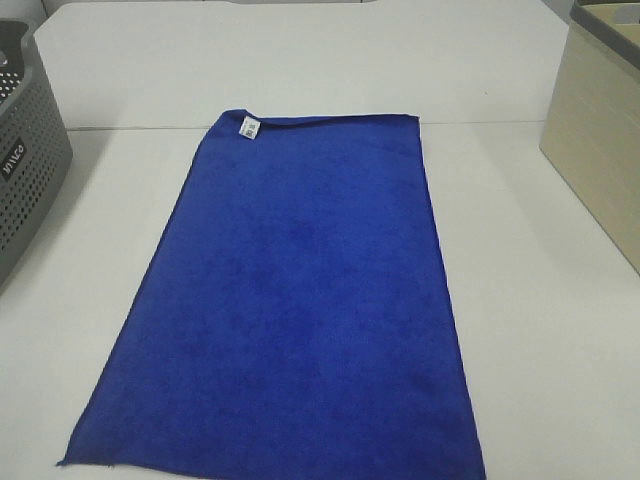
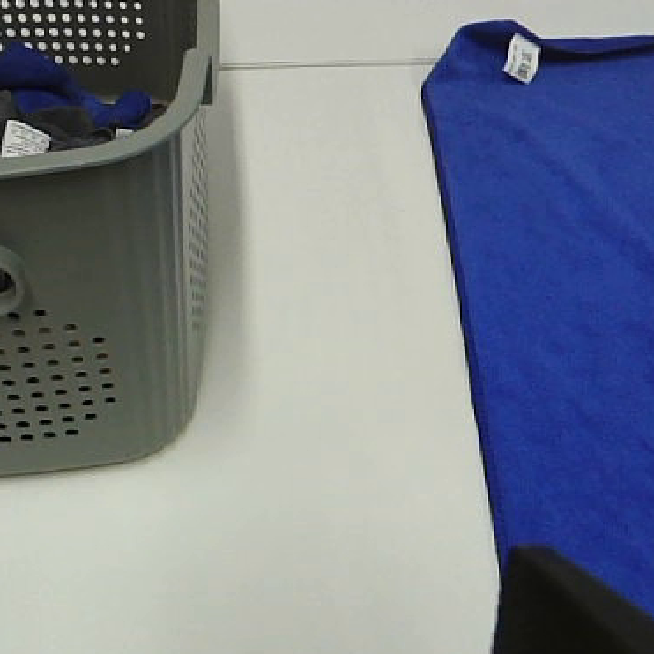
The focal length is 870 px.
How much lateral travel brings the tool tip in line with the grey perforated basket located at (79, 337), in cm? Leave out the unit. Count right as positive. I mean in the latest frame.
-5.9
